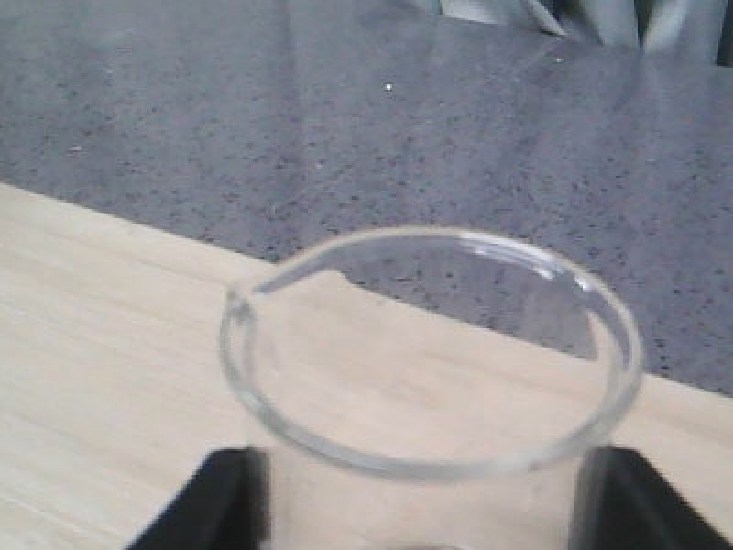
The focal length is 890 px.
> How far is the spot at pixel (x=653, y=444) from where the picture was taken? Answer in millimetres. Number only.
175
> Need to know the nearer one: the spot at pixel (x=660, y=285) or the spot at pixel (x=457, y=347).
spot at pixel (x=457, y=347)
> For my depth test, please say which of the spot at pixel (x=92, y=180) and the spot at pixel (x=620, y=263) is the farther object.
spot at pixel (x=92, y=180)
